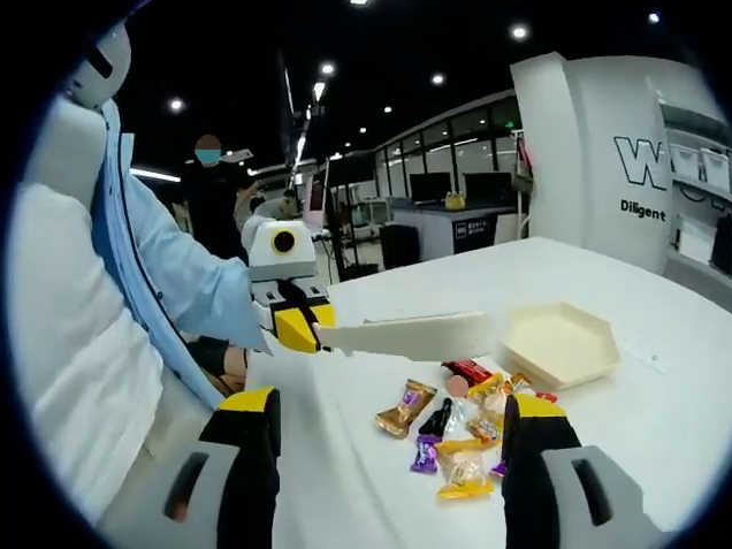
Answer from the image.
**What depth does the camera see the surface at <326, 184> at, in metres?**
0.843 m.

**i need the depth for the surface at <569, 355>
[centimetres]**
26.7 cm.

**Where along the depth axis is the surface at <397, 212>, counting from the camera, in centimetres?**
307.0 cm.

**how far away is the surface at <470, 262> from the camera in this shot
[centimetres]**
74.4 cm.

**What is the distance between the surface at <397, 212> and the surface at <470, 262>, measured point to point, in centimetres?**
245.0 cm.

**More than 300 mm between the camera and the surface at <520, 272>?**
Yep.

